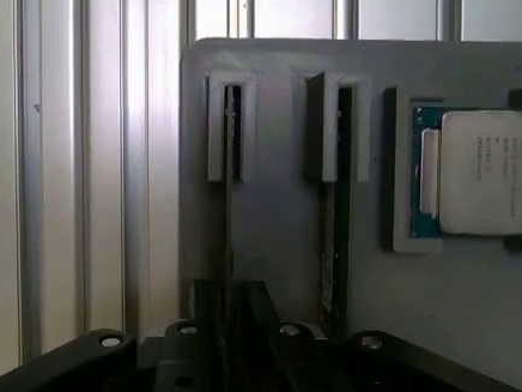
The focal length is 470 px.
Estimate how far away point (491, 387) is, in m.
0.081
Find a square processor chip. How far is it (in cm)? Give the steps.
Location: (487, 172)
Edges: (487, 235), (489, 110)
Apparent size = sqrt((489 - 487)^2 + (235 - 110)^2) = 125 px
True size: about 4.2 cm
Depth = focal length * true size / apparent size = 470 * 4.2 / 125 = 15.8 cm
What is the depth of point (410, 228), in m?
0.162
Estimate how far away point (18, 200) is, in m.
0.181
